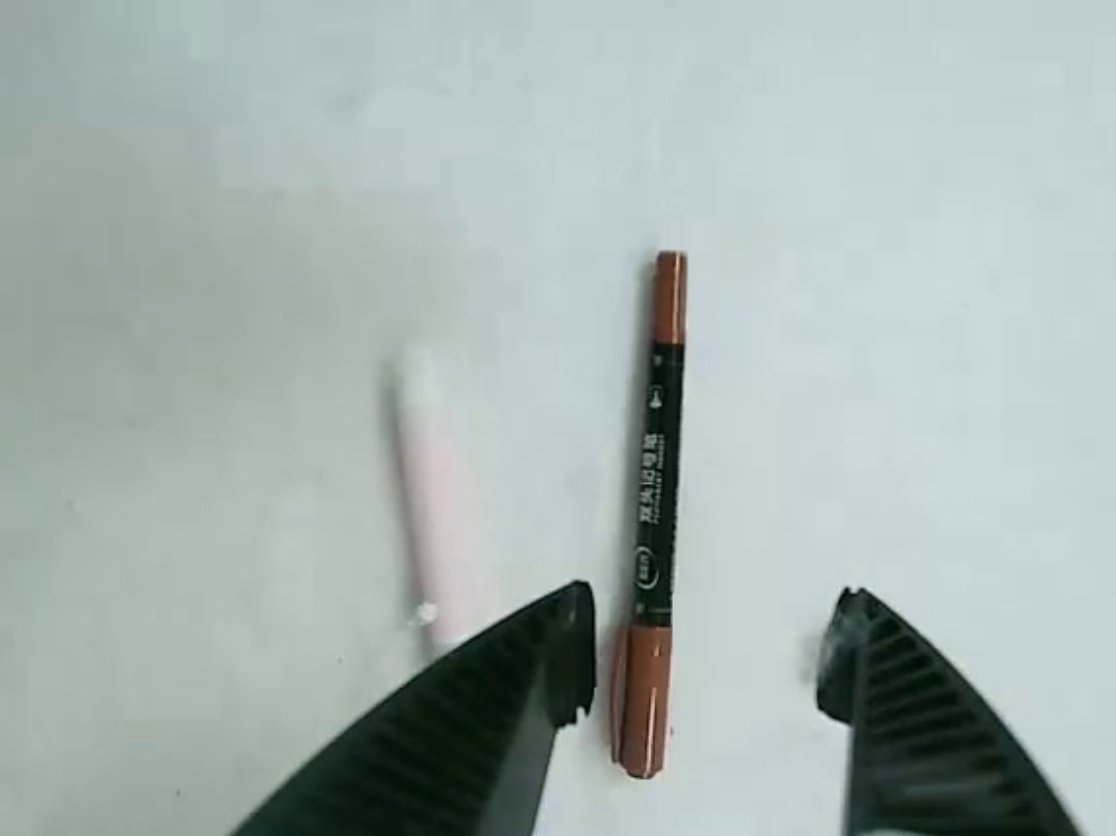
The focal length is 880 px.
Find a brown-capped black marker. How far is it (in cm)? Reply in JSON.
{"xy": [651, 489], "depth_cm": 24.7}
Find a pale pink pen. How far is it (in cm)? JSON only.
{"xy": [440, 510], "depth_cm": 24.0}
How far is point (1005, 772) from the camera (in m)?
0.093
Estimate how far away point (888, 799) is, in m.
0.091
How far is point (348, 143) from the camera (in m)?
0.233
